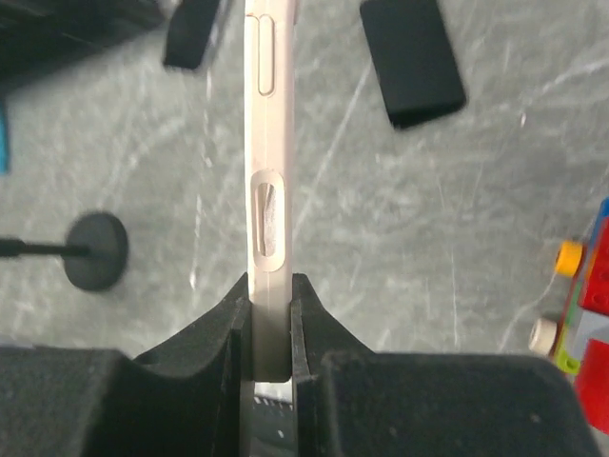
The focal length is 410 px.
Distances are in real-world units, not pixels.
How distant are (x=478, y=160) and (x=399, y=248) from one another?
10.5 cm

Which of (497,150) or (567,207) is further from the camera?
(497,150)

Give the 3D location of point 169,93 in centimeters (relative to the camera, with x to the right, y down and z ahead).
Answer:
(-17.3, -17.3, 52.2)

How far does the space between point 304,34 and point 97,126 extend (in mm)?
322

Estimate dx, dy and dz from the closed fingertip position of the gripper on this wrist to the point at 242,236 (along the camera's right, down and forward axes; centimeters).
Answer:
(-6.0, -0.9, 31.3)

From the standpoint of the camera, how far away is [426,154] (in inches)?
15.44

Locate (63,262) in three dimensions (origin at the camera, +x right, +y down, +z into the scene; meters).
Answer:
(-0.328, 0.046, 0.547)

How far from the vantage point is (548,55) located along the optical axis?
0.36m

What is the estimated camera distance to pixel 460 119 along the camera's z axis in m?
0.38

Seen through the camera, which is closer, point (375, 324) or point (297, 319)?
point (297, 319)

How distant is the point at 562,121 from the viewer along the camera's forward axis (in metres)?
0.35

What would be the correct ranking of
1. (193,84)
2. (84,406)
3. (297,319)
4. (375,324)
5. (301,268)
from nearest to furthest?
(84,406) → (297,319) → (375,324) → (301,268) → (193,84)

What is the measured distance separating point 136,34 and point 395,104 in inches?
12.12

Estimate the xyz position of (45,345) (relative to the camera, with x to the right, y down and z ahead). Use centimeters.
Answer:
(-37.2, 16.7, 57.5)

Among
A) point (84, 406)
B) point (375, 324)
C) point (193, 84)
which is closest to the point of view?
point (84, 406)

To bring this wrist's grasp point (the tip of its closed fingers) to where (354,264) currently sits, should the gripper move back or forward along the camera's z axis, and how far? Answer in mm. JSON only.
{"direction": "forward", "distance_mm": 261}

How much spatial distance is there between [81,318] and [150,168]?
0.747 feet

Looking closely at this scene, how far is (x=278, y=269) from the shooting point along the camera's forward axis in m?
0.11

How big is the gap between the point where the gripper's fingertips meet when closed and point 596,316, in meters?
0.23

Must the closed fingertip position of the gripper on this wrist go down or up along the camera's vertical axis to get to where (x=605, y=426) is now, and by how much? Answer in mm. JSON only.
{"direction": "down", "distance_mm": 59}

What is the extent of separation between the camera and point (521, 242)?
14.00 inches

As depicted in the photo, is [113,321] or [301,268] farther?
[113,321]

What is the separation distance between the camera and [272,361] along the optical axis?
11.8 centimetres

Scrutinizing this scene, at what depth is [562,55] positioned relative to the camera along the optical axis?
35.5 centimetres

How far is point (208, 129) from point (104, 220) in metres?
0.19

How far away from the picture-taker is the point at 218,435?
0.07 metres

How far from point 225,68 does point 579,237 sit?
40.5 cm
